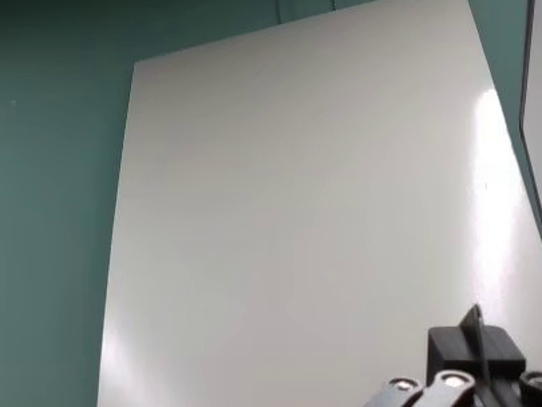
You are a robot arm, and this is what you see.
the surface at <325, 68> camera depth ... 1.8m
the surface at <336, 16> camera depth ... 1.9m
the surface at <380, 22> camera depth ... 1.9m
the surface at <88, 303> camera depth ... 1.8m
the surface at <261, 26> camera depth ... 2.0m
